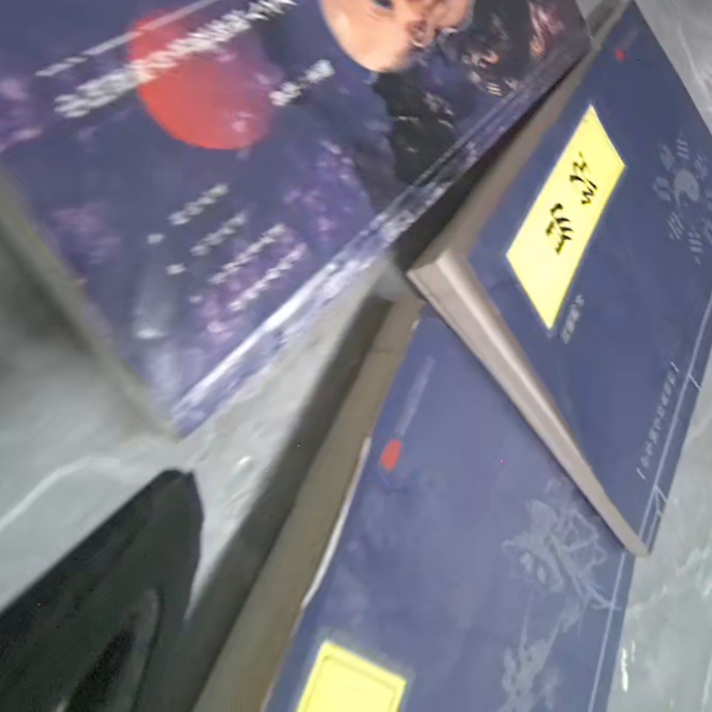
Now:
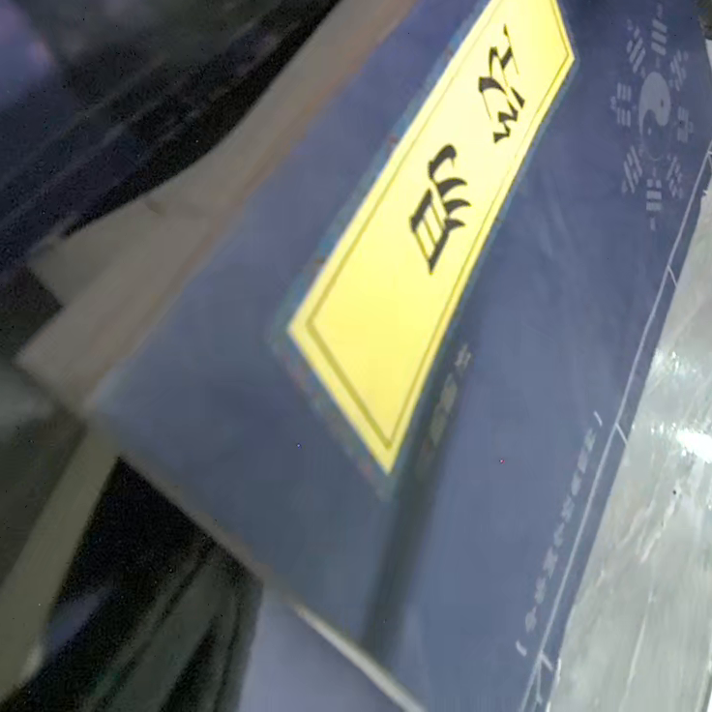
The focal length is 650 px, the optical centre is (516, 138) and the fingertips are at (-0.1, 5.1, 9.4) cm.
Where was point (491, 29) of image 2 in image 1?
[573, 153]
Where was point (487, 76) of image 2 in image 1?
[573, 175]
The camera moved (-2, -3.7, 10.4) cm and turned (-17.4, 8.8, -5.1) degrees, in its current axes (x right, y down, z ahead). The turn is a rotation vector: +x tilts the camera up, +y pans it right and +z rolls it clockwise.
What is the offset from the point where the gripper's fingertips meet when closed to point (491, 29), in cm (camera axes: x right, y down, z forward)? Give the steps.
Same point in image 1: (573, 153)
Lens distortion: small, but non-square pixels can throw off triangulation
Depth ≈ 11.2 cm
Right of the camera = (x - centre x) * depth / focal length = (491 - 516) * 11.2 / 650 = -0.4 cm
Down from the camera = (y - centre y) * depth / focal length = (29 - 138) * 11.2 / 650 = -1.9 cm
Offset = (right, down, depth) - fingertips = (-0.4, -1.9, 11.2) - (-0.1, 5.1, 9.4) = (-0.3, -7.0, 1.8) cm
Between the fingers? no
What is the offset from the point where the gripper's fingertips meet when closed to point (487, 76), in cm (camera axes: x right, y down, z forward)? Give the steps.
Same point in image 1: (573, 175)
Lens distortion: small, but non-square pixels can throw off triangulation
Depth ≈ 11.2 cm
Right of the camera = (x - centre x) * depth / focal length = (487 - 516) * 11.2 / 650 = -0.5 cm
Down from the camera = (y - centre y) * depth / focal length = (76 - 138) * 11.2 / 650 = -1.1 cm
Offset = (right, down, depth) - fingertips = (-0.5, -1.1, 11.2) - (-0.1, 5.1, 9.4) = (-0.4, -6.2, 1.8) cm
Between the fingers? no
